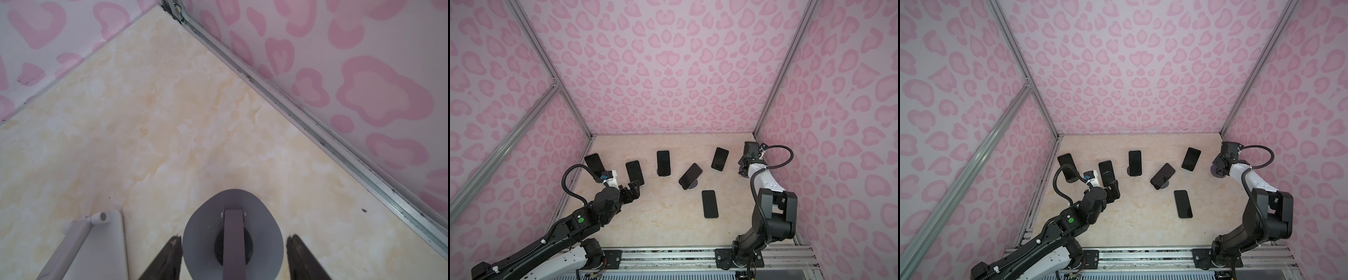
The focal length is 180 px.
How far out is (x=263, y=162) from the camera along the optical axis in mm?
223

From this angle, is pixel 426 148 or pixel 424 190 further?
pixel 424 190

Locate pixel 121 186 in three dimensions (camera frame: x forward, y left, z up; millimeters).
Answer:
(235, 132, -56)

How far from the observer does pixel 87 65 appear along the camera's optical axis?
1.009 feet

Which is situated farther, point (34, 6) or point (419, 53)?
point (34, 6)

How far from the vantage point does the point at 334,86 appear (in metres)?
0.222

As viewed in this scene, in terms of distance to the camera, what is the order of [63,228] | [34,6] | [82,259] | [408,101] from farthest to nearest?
[34,6] > [63,228] > [82,259] > [408,101]

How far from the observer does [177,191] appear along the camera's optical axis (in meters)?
0.225

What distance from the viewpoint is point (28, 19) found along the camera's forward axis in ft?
0.866

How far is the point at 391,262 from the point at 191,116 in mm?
282

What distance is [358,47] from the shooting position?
17.3 centimetres

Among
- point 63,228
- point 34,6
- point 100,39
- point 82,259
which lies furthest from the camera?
point 100,39

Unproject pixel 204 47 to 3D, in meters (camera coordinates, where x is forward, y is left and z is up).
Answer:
(0.290, 0.030, 0.137)

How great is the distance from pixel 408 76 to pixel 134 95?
1.077 ft

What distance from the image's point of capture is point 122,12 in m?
0.330

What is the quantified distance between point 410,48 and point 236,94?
0.179 m

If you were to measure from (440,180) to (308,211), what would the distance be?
0.156 metres

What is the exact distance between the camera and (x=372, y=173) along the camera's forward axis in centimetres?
24.2

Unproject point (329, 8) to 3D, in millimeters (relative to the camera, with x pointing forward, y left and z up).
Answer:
(171, -103, 119)

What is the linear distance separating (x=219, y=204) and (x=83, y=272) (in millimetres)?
179

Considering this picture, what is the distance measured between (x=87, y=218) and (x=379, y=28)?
337mm

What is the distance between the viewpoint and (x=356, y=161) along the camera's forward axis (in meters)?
0.250

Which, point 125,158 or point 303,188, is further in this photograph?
point 125,158
